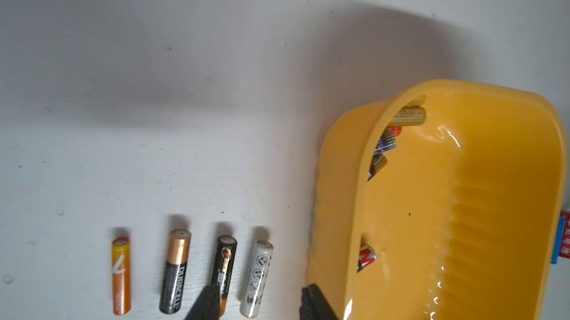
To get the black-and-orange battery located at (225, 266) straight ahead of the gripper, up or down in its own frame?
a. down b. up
a

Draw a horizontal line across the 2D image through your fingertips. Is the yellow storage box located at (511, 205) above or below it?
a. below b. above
b

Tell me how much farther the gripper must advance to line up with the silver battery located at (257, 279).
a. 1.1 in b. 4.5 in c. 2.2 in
c

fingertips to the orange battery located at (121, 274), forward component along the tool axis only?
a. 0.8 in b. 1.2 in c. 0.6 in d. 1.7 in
d

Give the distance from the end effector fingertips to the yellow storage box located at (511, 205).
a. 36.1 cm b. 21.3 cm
b

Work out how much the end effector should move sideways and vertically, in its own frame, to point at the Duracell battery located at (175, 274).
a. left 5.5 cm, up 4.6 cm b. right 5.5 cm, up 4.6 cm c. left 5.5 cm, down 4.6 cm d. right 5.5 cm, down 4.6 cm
c

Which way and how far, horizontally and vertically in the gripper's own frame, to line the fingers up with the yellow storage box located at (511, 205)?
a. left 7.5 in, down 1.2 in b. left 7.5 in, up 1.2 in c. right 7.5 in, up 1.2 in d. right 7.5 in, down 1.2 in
d

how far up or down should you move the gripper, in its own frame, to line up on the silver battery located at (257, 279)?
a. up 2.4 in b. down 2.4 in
b

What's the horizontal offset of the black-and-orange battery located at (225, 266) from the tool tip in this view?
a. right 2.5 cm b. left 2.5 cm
b

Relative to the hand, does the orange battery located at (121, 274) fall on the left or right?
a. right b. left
b

